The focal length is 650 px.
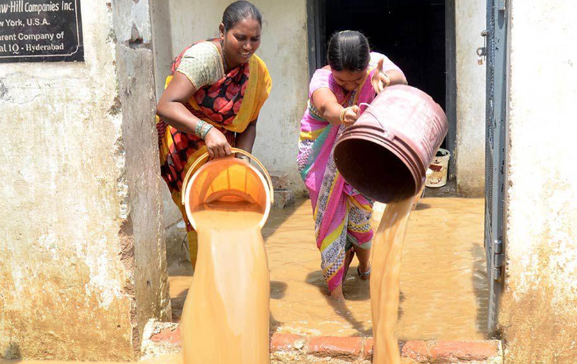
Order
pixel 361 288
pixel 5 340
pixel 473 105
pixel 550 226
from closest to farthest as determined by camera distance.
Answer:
pixel 550 226, pixel 5 340, pixel 361 288, pixel 473 105

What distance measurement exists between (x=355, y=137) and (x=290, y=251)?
249 cm

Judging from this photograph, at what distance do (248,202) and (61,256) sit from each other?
915mm

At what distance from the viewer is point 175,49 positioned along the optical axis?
16.6 feet

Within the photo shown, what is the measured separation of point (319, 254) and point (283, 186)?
6.30ft

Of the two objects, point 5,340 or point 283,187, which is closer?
point 5,340

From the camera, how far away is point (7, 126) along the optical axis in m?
2.84

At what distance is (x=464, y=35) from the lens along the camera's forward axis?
20.0 feet

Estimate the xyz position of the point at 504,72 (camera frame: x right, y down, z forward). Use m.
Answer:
(0.89, -0.45, 2.66)

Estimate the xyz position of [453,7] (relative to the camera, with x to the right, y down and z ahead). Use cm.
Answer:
(161, -170, 629)

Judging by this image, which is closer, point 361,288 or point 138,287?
point 138,287

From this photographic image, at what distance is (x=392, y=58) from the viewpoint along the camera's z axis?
32.8ft

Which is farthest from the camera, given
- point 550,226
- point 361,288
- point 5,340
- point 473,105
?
point 473,105

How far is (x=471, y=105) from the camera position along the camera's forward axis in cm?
620

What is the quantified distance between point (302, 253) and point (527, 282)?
226 centimetres

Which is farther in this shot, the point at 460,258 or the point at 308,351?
the point at 460,258

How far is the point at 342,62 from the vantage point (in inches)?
127

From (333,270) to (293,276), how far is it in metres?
0.62

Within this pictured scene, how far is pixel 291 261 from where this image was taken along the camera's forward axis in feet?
14.8

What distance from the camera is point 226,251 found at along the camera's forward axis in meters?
2.69

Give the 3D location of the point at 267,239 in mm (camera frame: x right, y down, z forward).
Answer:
(-164, 461, 5144)

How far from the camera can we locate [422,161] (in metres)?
2.38

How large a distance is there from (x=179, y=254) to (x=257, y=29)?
2.15m
